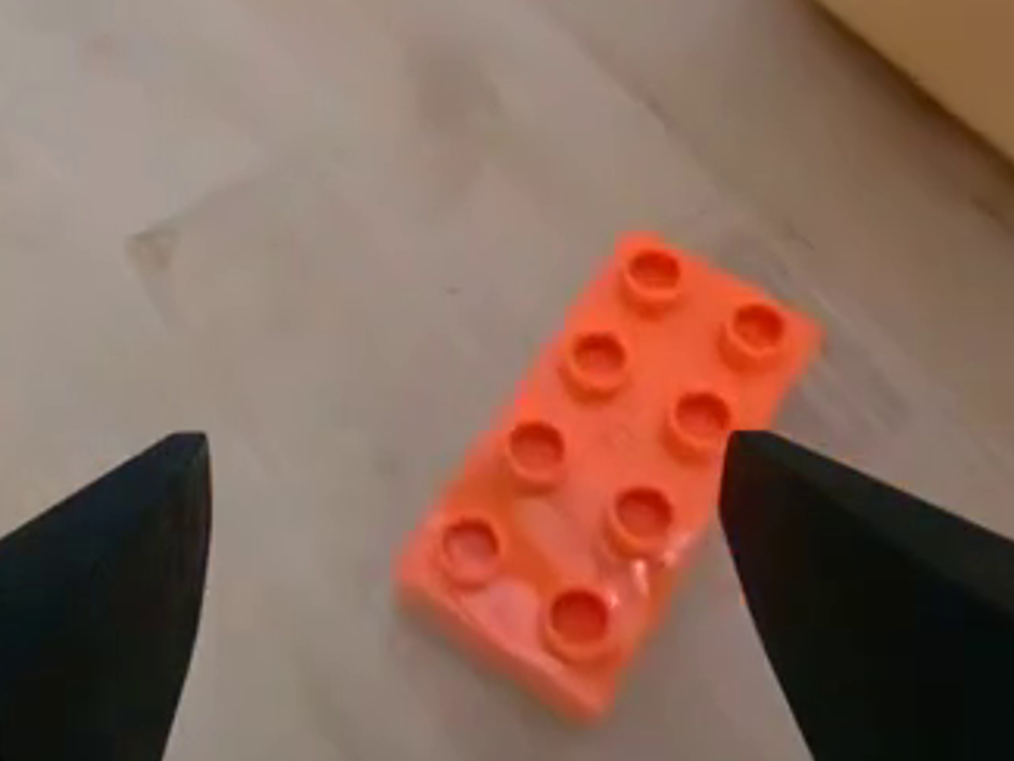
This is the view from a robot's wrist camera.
The true length of the orange-red block, not its pixel size, is 63 millimetres.
In reality, the orange-red block is 30 millimetres wide.
